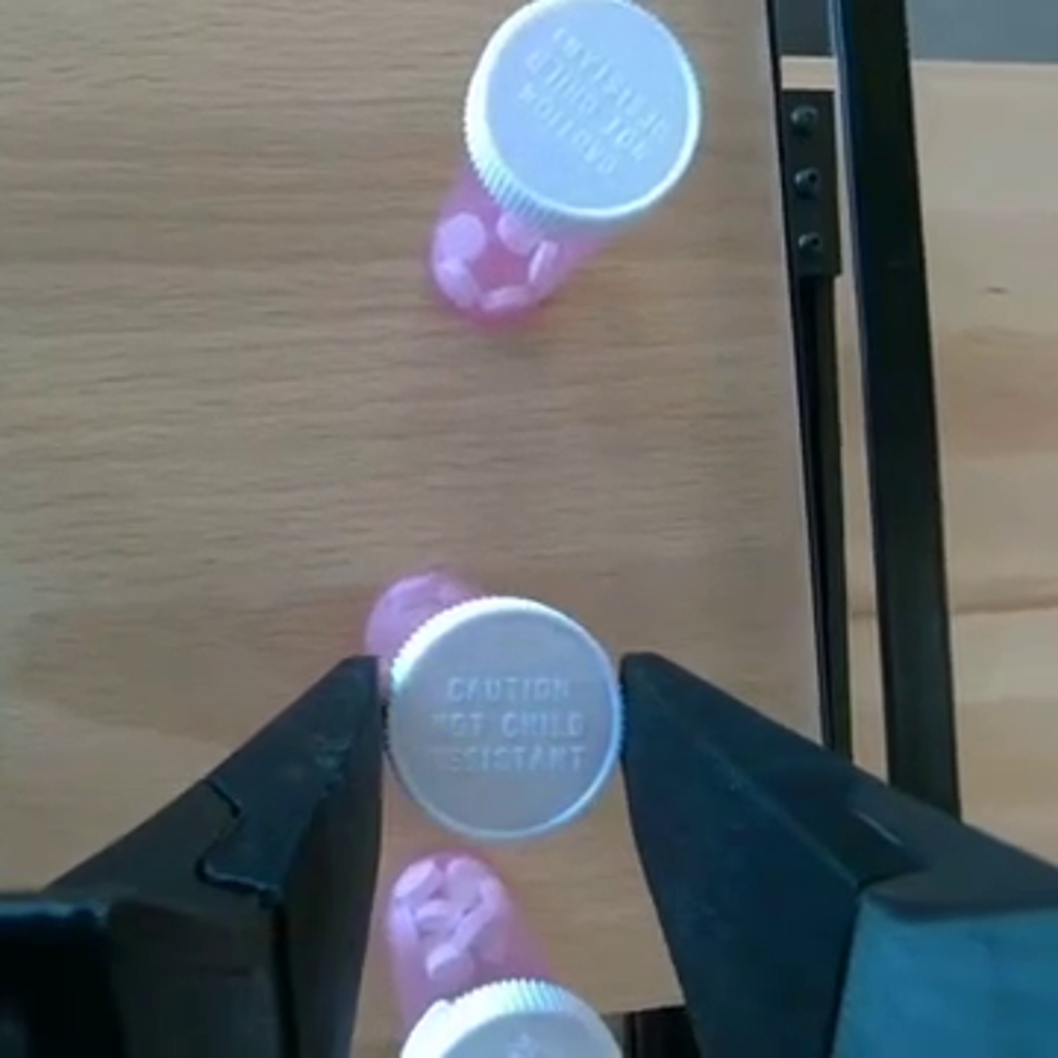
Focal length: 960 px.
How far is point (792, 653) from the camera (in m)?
0.174
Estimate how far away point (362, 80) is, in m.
0.167
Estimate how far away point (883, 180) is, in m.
0.143
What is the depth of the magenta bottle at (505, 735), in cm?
10.8
